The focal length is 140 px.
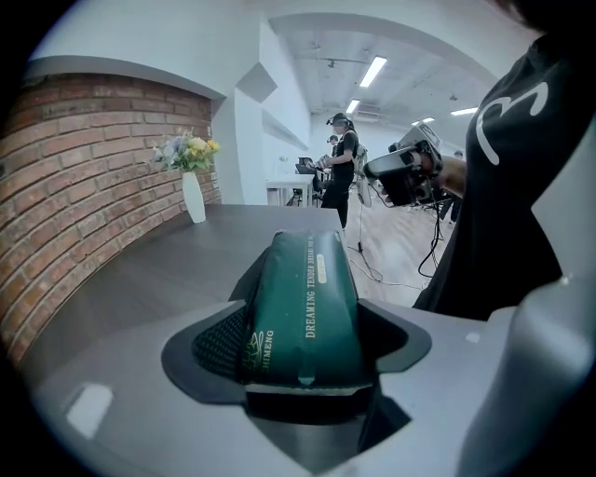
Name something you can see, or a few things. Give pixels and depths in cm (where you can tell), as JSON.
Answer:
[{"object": "packet", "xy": [308, 280], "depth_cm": 9.7}, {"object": "brick wall", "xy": [84, 187]}]

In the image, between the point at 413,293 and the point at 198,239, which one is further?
the point at 413,293

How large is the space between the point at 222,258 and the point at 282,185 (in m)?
1.272

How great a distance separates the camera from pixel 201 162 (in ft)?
1.419

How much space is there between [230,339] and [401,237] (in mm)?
2866

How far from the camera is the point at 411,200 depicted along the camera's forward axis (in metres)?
0.212

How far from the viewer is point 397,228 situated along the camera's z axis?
8.205ft

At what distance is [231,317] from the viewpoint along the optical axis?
0.068 meters

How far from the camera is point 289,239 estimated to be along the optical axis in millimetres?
121

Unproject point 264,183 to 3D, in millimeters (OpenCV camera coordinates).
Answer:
(-320, -473, 1223)

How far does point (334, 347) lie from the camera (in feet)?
0.210

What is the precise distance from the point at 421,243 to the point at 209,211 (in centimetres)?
298.9

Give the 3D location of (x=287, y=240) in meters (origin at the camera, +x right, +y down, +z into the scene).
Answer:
(-0.011, 0.005, 0.121)

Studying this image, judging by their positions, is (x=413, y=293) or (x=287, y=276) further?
(x=413, y=293)

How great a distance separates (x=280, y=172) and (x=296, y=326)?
7.437ft

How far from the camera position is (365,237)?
2222mm

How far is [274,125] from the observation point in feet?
4.989

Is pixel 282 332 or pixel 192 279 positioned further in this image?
pixel 192 279
